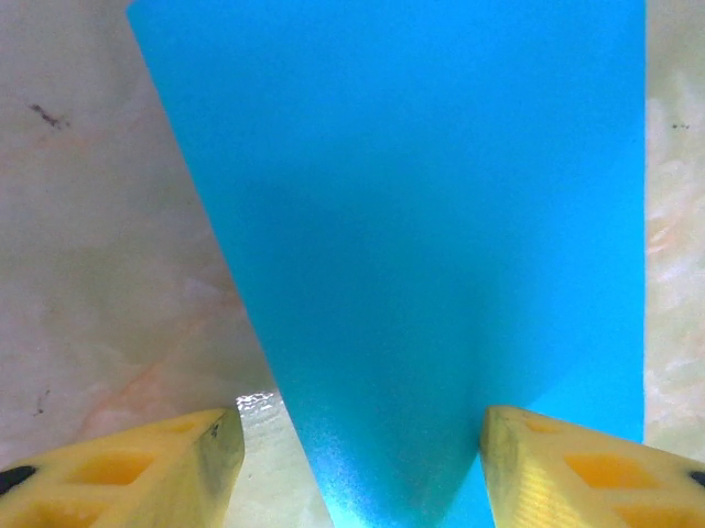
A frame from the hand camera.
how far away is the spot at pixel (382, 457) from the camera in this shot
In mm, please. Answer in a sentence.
From where the picture was taken, the spot at pixel (382, 457) is about 98 mm away.
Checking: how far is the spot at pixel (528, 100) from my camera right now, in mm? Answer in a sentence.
In this image, the depth of the spot at pixel (528, 100) is roughly 81 mm.
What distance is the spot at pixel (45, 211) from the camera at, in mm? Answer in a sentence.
The range from the camera to the spot at pixel (45, 211) is 71 mm.
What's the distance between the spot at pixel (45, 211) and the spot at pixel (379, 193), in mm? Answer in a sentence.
Taking depth into account, the spot at pixel (45, 211) and the spot at pixel (379, 193) are 56 mm apart.
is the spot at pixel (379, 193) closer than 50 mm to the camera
no
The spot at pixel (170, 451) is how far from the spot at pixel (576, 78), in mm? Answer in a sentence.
The straight-line distance between the spot at pixel (576, 78) and the spot at pixel (170, 451) is 99 mm.
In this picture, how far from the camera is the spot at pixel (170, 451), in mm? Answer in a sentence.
The estimated depth of the spot at pixel (170, 451) from the camera is 70 mm.
